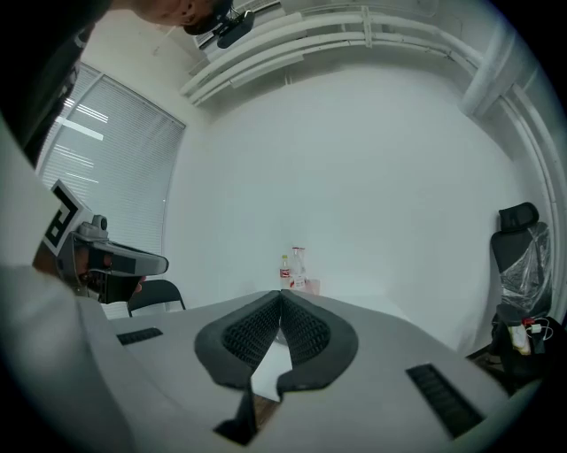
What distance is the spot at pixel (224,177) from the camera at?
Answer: Maybe 1083 millimetres.
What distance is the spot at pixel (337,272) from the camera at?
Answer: Maybe 684 millimetres.
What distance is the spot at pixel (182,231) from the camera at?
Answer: Maybe 1100 millimetres.
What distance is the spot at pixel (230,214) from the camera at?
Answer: Maybe 993 millimetres.
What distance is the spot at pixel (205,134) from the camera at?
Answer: Maybe 1359 millimetres.
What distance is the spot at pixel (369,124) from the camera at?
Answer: Maybe 688 millimetres.
